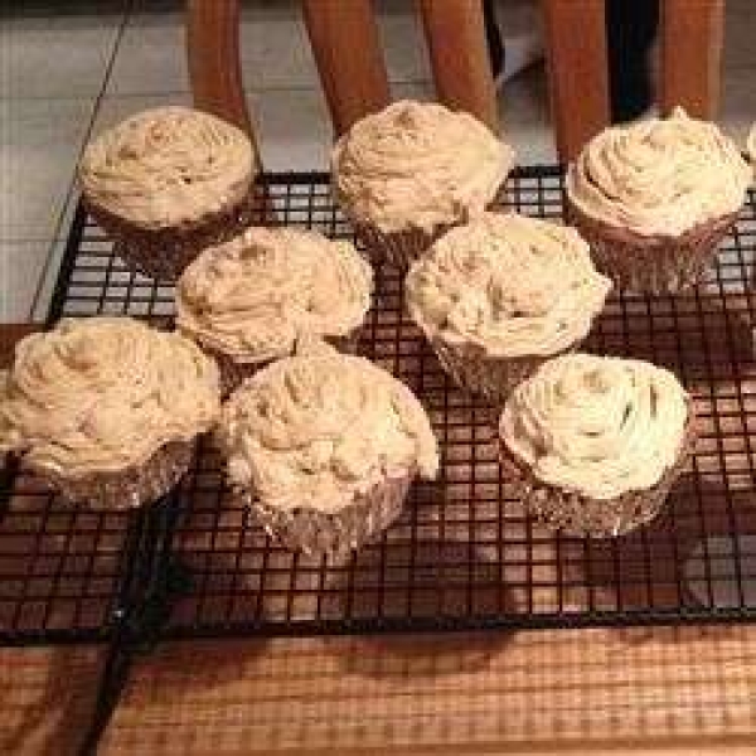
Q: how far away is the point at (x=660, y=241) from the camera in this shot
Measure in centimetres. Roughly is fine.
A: 79 centimetres
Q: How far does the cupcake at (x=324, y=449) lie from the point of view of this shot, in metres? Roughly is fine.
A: 0.71 metres
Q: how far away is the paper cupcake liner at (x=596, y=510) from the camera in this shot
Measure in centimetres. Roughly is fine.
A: 71 centimetres
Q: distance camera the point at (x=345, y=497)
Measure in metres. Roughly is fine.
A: 0.70 metres
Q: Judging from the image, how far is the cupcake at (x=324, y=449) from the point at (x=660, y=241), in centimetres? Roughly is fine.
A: 17 centimetres
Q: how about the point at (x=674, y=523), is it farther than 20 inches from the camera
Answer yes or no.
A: Yes
